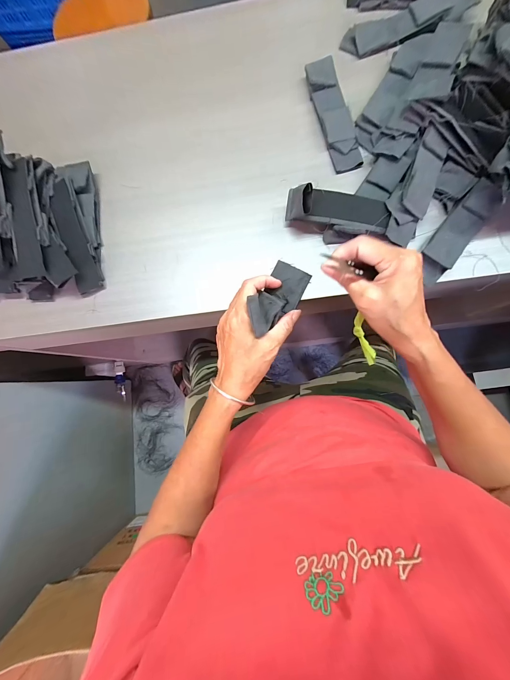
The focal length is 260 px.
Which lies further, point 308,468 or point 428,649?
point 308,468

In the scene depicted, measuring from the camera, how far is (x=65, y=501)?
818mm

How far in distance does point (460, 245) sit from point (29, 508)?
3.792 ft

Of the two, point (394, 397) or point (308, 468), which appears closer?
point (308, 468)

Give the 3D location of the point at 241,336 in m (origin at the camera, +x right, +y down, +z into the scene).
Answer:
(-0.014, -0.003, 0.266)

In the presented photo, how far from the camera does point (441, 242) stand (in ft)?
1.206

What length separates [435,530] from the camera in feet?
0.601

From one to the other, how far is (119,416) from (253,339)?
1.050m

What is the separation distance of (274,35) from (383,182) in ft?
1.290

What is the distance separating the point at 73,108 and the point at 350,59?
0.604 meters

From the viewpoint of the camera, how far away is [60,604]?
57.7 cm

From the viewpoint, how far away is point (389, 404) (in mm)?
440

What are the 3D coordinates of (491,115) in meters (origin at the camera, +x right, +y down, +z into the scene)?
(0.331, -0.315, 0.360)

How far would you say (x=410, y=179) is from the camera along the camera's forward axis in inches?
14.49

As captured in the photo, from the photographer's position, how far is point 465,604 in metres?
0.149

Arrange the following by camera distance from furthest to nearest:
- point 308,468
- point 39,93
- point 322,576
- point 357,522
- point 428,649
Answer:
point 39,93, point 308,468, point 357,522, point 322,576, point 428,649

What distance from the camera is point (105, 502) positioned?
950mm

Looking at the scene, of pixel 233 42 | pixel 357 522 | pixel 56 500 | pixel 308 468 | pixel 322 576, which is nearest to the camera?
pixel 322 576

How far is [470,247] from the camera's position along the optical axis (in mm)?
390

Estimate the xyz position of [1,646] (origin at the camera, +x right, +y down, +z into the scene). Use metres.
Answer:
(-0.491, 0.594, 0.498)

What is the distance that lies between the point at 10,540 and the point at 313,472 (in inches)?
34.39

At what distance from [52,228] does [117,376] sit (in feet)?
2.109
